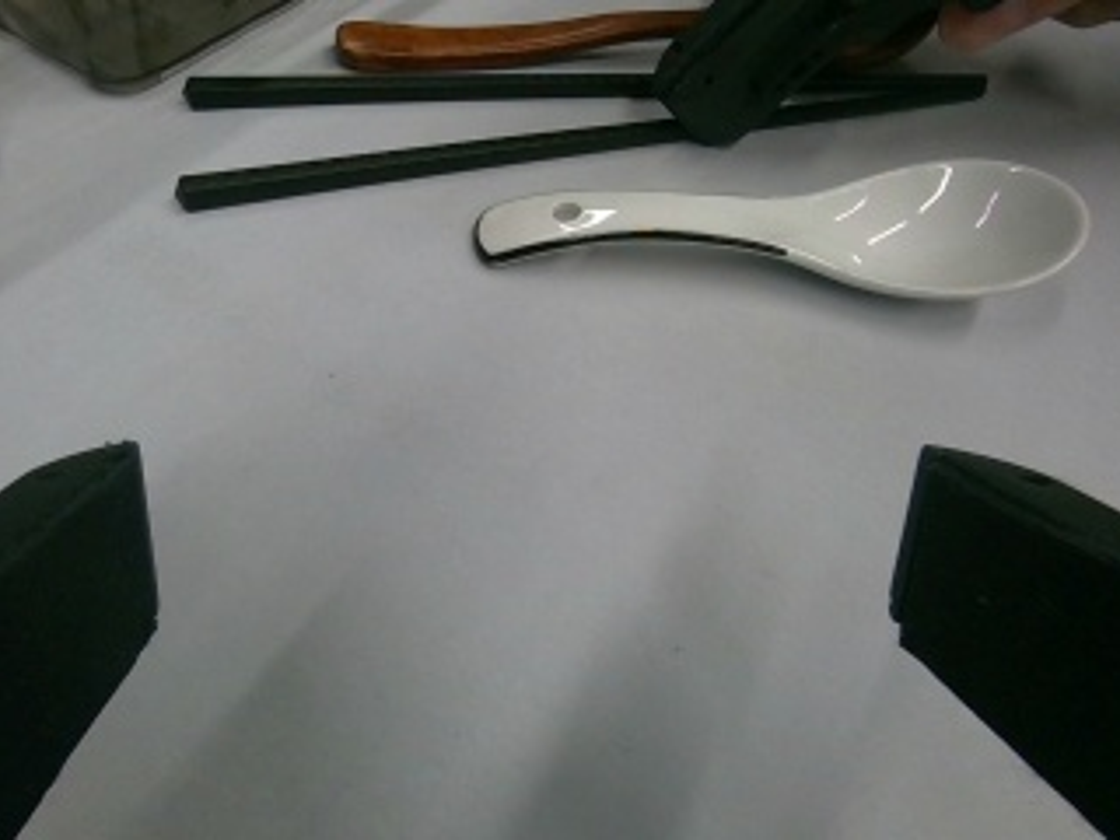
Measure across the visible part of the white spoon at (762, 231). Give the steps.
Physical size ≈ 13.4 cm
Endpoints: (477, 231), (1086, 231)
Size in pixels = 1086 − 477 = 609 px
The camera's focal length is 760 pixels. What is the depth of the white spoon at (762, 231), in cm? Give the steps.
Distance from the camera = focal length × physical size ÷ size in pixels = 760 × 13.4 ÷ 609 = 16.7 cm
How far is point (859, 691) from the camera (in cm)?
12.7
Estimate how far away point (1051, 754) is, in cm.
6.6
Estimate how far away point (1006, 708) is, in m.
0.070
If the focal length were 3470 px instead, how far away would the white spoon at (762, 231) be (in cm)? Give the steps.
Distance from the camera = focal length × physical size ÷ size in pixels = 3470 × 13.4 ÷ 609 = 76.4 cm
